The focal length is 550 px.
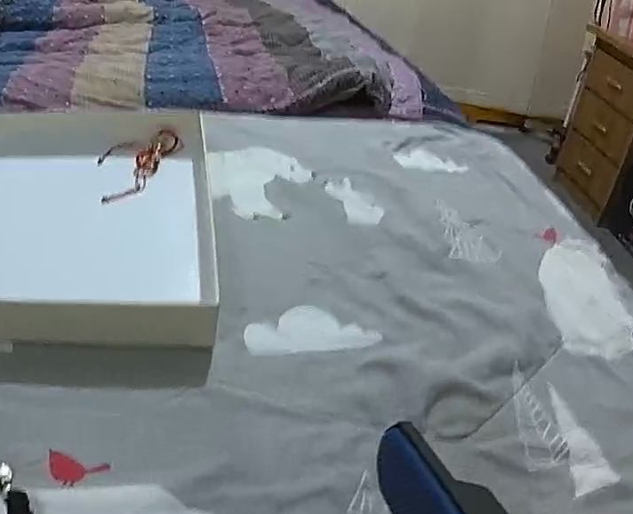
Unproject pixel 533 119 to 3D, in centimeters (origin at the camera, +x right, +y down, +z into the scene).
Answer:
(127.0, -75.4, 288.2)

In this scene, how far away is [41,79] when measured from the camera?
1.077 meters

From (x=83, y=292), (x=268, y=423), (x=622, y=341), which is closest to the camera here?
(x=268, y=423)

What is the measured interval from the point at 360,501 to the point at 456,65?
2.676 metres

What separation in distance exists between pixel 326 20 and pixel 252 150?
1403mm

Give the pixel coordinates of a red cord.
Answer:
[150,157]

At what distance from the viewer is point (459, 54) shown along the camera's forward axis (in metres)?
2.563

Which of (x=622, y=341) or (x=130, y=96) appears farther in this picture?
(x=130, y=96)

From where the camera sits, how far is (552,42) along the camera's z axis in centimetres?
260.6

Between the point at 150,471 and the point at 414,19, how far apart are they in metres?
2.545

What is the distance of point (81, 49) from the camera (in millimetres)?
1261

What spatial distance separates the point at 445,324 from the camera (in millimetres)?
350

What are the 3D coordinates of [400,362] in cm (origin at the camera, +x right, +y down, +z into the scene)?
(5.1, 6.0, 31.7)

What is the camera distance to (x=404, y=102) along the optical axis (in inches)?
49.29

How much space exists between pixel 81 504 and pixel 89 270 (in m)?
0.162

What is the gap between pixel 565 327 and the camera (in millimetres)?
370

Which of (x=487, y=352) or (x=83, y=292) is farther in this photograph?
(x=487, y=352)

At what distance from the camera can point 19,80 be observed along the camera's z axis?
1.063 m
